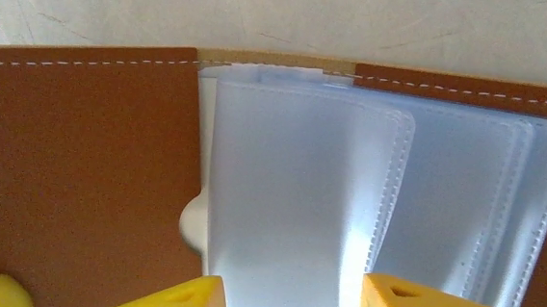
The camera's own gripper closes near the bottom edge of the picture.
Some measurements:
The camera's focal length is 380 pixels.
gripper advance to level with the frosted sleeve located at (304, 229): 1.1 cm
